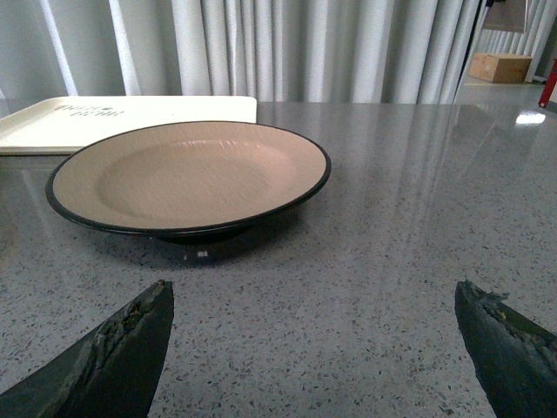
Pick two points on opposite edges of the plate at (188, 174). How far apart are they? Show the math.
Physical size ~ 20.2 cm
Edges: (45, 189), (328, 176)
Size in the image = sqrt((328 - 45)**2 + (189 - 176)**2) = 283 px
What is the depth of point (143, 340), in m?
0.081
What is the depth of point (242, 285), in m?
0.229
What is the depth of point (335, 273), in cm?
24.1
